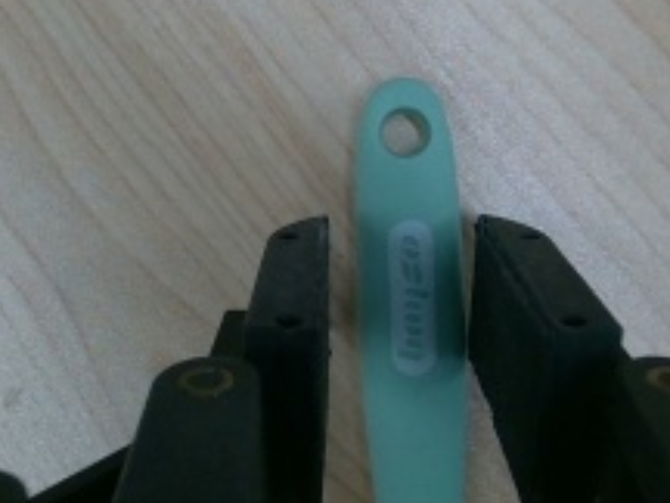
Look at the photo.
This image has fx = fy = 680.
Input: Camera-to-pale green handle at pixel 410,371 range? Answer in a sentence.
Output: The pale green handle at pixel 410,371 is at a depth of 93 mm.
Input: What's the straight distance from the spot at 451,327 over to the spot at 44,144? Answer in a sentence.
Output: Between the spot at 451,327 and the spot at 44,144, the distance is 73 mm.
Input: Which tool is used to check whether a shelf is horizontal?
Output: A spirit level.
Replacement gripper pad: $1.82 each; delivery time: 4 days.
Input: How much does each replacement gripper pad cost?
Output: Each replacement gripper pad costs $1.82.
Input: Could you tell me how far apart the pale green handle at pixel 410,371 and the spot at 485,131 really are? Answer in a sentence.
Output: The distance from the pale green handle at pixel 410,371 to the spot at 485,131 is 43 mm.
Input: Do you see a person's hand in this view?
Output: No, no hand is visible.
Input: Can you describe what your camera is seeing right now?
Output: A teal-green handle with a round hole near its rounded end lies on a pale wood-grain surface. It has a lighter label with writing on it, and the two black jaws of my gripper are on either side of it.
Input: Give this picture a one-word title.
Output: Handle
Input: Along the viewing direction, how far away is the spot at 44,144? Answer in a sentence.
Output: In this image, the depth of the spot at 44,144 is roughly 112 mm.
